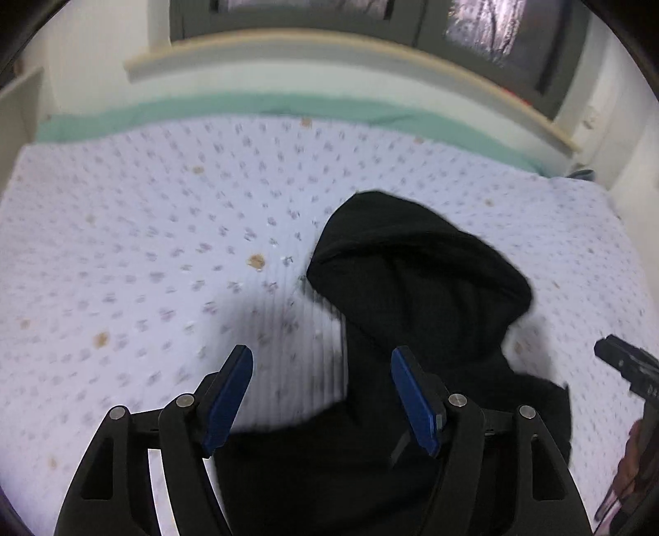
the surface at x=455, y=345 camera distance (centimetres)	24.3
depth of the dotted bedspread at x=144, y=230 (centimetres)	28.5
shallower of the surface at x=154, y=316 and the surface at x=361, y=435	surface at x=361, y=435
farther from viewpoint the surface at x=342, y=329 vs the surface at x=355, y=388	surface at x=342, y=329
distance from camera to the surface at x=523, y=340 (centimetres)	30.3
